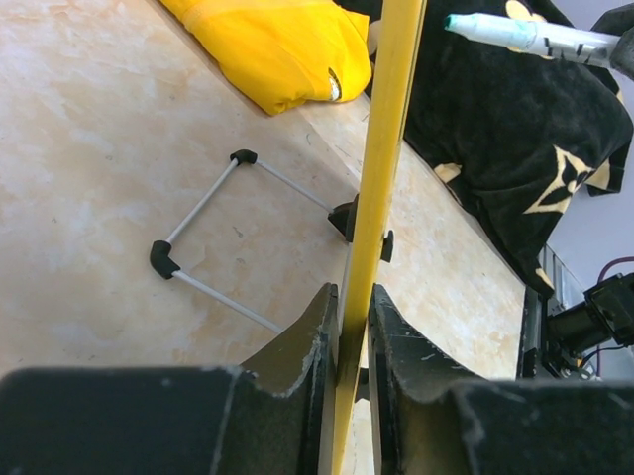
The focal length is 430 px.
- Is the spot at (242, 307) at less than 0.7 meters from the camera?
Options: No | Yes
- Yes
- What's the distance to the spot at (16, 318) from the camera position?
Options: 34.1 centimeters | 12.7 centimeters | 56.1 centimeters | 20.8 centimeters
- 20.8 centimeters
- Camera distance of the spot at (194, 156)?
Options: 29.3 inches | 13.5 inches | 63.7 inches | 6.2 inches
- 13.5 inches
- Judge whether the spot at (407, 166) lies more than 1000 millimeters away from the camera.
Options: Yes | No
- No
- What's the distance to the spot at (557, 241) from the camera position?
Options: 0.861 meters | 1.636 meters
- 0.861 meters
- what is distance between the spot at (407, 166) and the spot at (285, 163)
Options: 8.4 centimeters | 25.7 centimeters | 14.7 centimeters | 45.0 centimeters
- 25.7 centimeters
